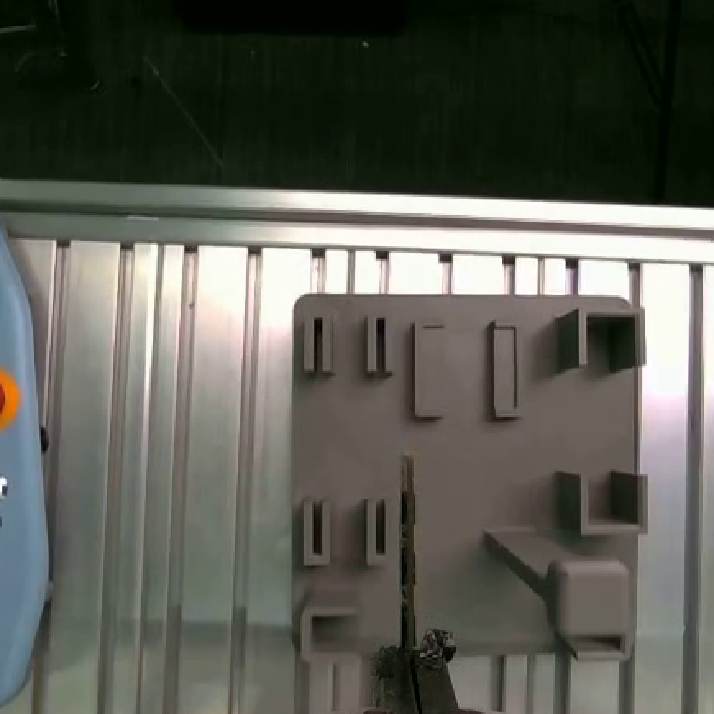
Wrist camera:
Question: What does the grey holder @ 506,393 measure across?
Answer: about 20.1 cm

Question: What depth does the camera see the grey holder @ 506,393 at?
Answer: about 38.6 cm

